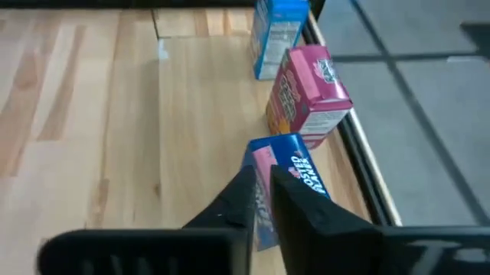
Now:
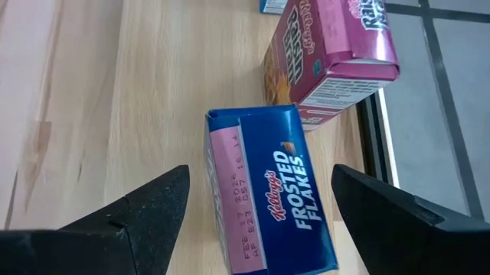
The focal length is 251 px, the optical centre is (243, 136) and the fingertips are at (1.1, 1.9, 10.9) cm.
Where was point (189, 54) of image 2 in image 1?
[211, 115]
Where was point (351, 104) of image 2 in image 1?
[331, 128]
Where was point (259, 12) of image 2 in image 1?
[256, 80]
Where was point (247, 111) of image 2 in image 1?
[270, 138]
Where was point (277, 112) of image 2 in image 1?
[289, 135]
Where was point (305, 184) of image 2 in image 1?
[312, 173]
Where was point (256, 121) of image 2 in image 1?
[278, 141]
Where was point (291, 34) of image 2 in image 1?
[284, 92]
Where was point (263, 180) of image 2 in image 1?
[288, 173]
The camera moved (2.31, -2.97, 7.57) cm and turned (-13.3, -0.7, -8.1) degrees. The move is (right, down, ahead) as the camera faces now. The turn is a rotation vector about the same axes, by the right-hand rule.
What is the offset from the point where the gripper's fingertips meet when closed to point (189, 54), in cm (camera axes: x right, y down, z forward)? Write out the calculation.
Same point in image 1: (211, 115)
Lens distortion: small
Without the rotation = (211, 115) rotated by (13.3, 0.7, 8.1) degrees = (220, 50)
Disparity in x = 220 - 189 = 31 px
Pixels from centre = 220 - 243 = -23 px
Depth = (focal length · move right - pixels from centre · move ahead) / disparity = (251 · 2.31 - (-23) · 7.57) / 31 = (579.81 - (-174.11)) / 31 = 753.92 / 31 = 24.3 cm
Right of the camera = (x - centre x) · depth / focal length = (189 - 243) · 24.3 / 251 = -5.2 cm
Down from the camera = (y - centre y) · depth / focal length = (54 - 136) · 24.3 / 251 = -7.9 cm
From the fingertips = (right, down, depth) - fingertips = (-5.2, -7.9, 24.3) - (1.1, 1.9, 10.9) = (-6.3, -9.8, 13.4) cm
Is that point where the fingertips would close? no
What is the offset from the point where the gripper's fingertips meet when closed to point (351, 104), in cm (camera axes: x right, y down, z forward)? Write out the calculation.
Same point in image 1: (331, 128)
Lens distortion: small
Without the rotation = (331, 128) rotated by (13.3, 0.7, 8.1) degrees = (342, 82)
Disparity in y = 82 - 104 = -22 px
Pixels from centre = 82 - 136 = -54 px
Depth = (focal length · move down - pixels from centre · move ahead) / disparity = (251 · (-2.97) - (-54) · 7.57) / (-22) = (-745.47 - (-408.78)) / (-22) = -336.69 / (-22) = 15.3 cm
Right of the camera = (x - centre x) · depth / focal length = (351 - 243) · 15.3 / 251 = 6.6 cm
Down from the camera = (y - centre y) · depth / focal length = (104 - 136) · 15.3 / 251 = -2.0 cm
From the fingertips = (right, down, depth) - fingertips = (6.6, -2.0, 15.3) - (1.1, 1.9, 10.9) = (5.5, -3.9, 4.4) cm
Is that point where the fingertips would close? no
